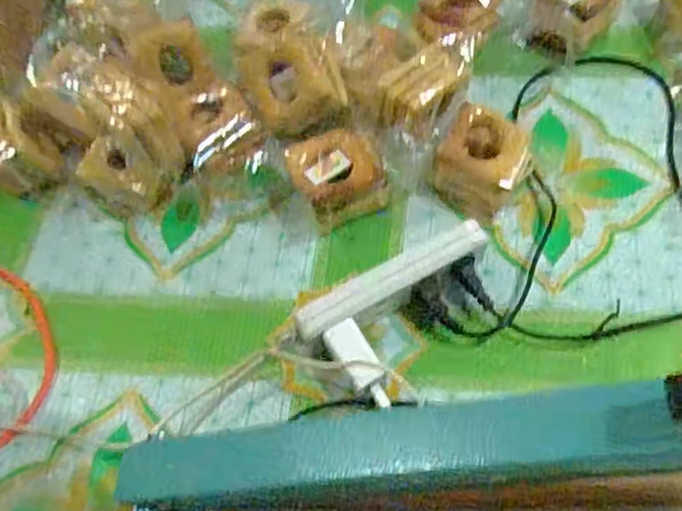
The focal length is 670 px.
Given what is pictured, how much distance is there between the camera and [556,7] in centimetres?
58.0

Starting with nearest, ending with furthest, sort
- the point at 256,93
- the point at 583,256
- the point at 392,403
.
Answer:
the point at 392,403
the point at 583,256
the point at 256,93

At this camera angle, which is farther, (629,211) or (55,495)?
(629,211)

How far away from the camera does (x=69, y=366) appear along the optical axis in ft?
1.67

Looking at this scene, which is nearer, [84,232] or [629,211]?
[629,211]

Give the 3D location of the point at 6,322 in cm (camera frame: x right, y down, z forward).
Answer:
(-25.3, 5.4, 53.7)

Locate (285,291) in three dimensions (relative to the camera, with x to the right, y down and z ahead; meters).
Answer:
(-0.040, 0.028, 0.515)

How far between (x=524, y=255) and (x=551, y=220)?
0.116 ft

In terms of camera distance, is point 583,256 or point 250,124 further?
point 250,124

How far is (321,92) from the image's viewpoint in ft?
1.79

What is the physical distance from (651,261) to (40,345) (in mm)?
463

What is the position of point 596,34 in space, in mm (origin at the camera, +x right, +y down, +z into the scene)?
(221, -188, 579)

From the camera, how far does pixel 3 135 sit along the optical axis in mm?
580

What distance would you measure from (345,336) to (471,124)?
0.20 m

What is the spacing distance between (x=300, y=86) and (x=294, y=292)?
0.537 ft

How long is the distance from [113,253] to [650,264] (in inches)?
16.44

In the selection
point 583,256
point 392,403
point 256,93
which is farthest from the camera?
point 256,93

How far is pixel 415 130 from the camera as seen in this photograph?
534 mm

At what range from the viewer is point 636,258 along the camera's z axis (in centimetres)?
48.7

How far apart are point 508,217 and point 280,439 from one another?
0.25 m

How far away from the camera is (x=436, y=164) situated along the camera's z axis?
528mm

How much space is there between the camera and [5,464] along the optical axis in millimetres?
475

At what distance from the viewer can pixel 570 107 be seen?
0.57 meters
